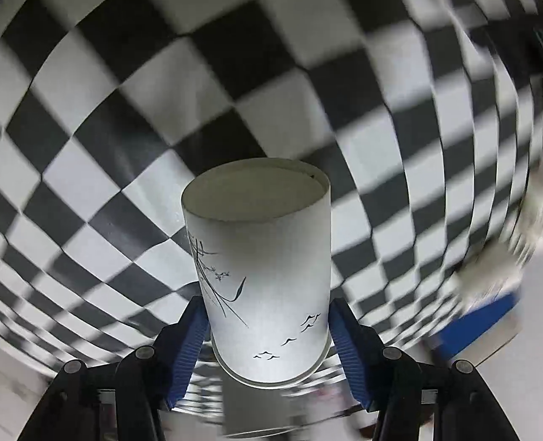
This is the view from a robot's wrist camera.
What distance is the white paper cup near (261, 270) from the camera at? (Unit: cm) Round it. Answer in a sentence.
The distance from the camera to the white paper cup near (261, 270) is 8 centimeters.
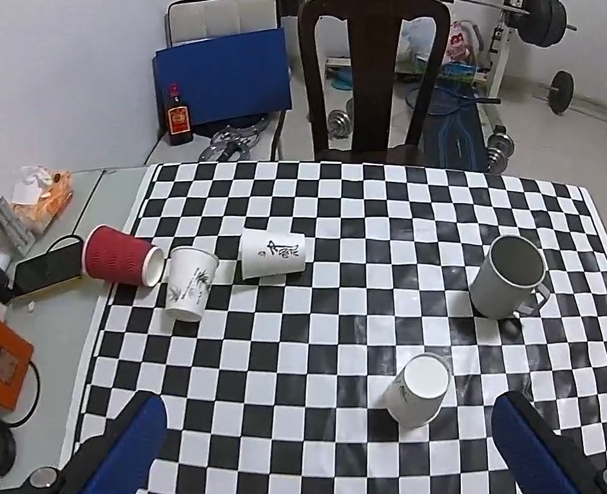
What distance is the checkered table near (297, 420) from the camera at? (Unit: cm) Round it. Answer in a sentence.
The distance from the camera to the checkered table near (297, 420) is 44 centimeters.
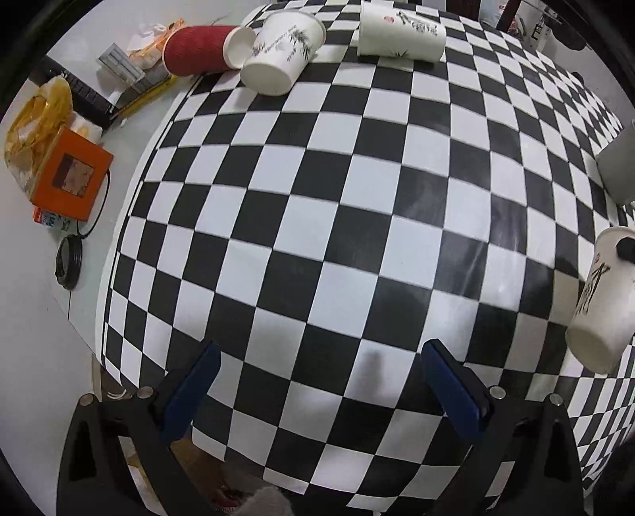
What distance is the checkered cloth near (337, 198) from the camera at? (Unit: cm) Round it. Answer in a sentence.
The distance from the camera to the checkered cloth near (337, 198) is 17 centimeters.
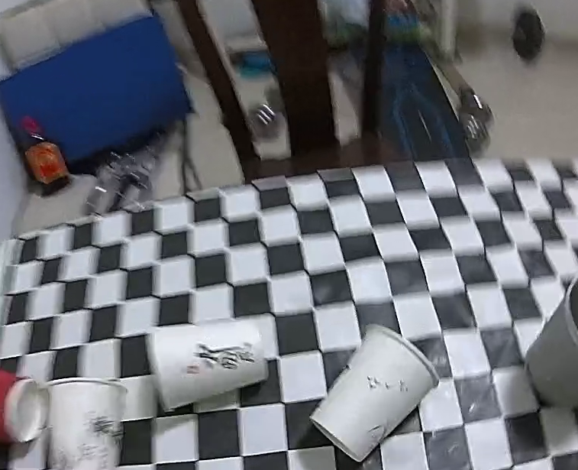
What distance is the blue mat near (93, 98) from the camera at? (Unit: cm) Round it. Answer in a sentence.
The distance from the camera to the blue mat near (93, 98) is 103 centimeters.
